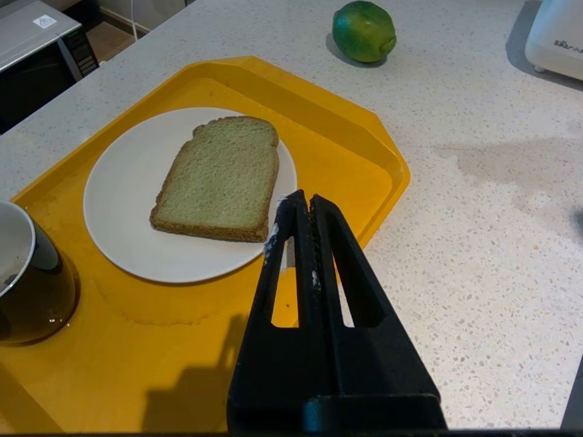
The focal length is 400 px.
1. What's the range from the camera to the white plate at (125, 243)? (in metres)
About 0.343 m.
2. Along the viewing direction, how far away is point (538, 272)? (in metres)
About 0.357 m.
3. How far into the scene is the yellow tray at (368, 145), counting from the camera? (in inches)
About 16.3 in.
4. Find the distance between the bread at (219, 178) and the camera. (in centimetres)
About 36.3 cm.
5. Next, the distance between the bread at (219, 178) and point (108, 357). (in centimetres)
About 17.6 cm.
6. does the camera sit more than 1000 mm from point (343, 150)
No.
